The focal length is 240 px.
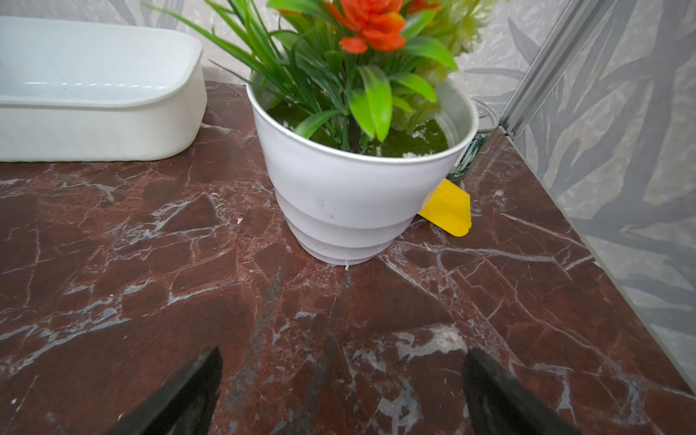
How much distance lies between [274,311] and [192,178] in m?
0.155

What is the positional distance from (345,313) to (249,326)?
0.066 m

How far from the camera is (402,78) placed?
0.310 feet

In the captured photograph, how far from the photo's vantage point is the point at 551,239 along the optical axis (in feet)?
0.819

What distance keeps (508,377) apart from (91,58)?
0.467 m

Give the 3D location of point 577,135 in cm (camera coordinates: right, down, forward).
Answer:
(33.1, -10.8, 34.0)

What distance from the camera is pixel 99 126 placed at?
0.677 ft

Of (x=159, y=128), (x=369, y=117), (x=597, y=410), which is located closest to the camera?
(x=369, y=117)

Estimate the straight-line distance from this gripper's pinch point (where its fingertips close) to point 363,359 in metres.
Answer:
0.077

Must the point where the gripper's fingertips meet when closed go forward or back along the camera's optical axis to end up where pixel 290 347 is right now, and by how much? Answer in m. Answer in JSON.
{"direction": "forward", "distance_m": 0.066}

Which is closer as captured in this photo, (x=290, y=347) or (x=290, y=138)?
(x=290, y=138)

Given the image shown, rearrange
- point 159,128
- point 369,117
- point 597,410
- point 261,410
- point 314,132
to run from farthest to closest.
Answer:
point 159,128, point 597,410, point 261,410, point 314,132, point 369,117

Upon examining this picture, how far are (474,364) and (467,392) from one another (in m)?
0.014

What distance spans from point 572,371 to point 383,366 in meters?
0.138

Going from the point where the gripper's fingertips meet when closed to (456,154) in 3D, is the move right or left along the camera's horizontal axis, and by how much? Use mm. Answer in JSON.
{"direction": "right", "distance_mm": 53}

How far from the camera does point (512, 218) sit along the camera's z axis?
262 mm

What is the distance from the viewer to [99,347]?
14.8cm

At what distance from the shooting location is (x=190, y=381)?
7.6 cm

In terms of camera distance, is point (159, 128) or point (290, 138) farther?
point (159, 128)

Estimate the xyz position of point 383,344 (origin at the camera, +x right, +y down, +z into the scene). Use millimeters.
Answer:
(30, 81, 169)

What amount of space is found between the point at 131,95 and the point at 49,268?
9.25 inches

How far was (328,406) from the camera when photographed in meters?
0.145

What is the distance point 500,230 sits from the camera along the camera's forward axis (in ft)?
0.815

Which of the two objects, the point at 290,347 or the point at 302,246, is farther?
the point at 302,246

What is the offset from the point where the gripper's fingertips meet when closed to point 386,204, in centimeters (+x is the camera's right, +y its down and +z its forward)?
(2.3, -5.8, 2.8)

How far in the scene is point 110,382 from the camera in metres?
0.138

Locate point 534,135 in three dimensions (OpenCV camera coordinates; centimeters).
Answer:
(32.3, -13.0, 40.6)
